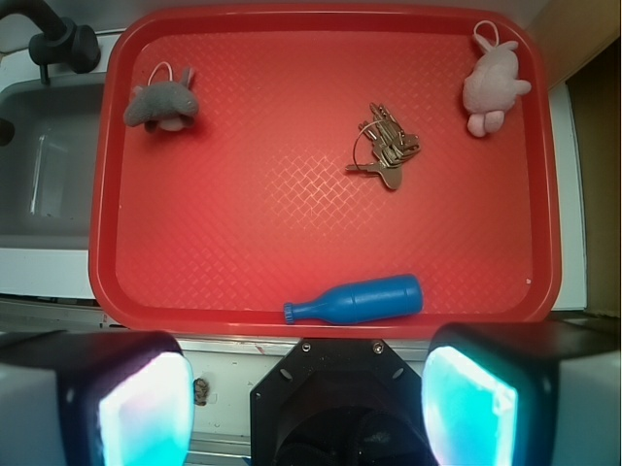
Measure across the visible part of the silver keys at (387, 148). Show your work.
True size ≈ 5.0 cm
Edges: (358, 134), (409, 159)
Size in pixels = √((409 - 358)² + (159 - 134)²) = 57 px
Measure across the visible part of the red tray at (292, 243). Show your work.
True size ≈ 40.9 cm
Edges: (96, 168), (555, 173)
Size in pixels = √((555 - 96)² + (173 - 168)²) = 459 px
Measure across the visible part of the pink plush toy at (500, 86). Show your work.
True size ≈ 5.3 cm
Edges: (465, 80), (528, 92)
Size in pixels = √((528 - 465)² + (92 - 80)²) = 64 px
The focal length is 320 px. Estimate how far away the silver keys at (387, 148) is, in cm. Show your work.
Depth = focal length × true size / size in pixels = 320 × 5.0 / 57 = 28.1 cm
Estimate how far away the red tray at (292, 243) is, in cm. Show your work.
Depth = focal length × true size / size in pixels = 320 × 40.9 / 459 = 28.5 cm
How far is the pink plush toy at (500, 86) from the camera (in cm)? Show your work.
Depth = focal length × true size / size in pixels = 320 × 5.3 / 64 = 26.5 cm
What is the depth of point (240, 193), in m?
0.287
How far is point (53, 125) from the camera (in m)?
0.311
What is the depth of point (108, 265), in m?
0.279
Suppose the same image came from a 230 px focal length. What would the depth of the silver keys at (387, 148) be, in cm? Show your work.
Depth = focal length × true size / size in pixels = 230 × 5.0 / 57 = 20.2 cm
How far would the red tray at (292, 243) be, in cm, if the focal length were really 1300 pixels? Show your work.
Depth = focal length × true size / size in pixels = 1300 × 40.9 / 459 = 115.8 cm
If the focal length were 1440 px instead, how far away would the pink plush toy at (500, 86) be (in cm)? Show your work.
Depth = focal length × true size / size in pixels = 1440 × 5.3 / 64 = 119.2 cm
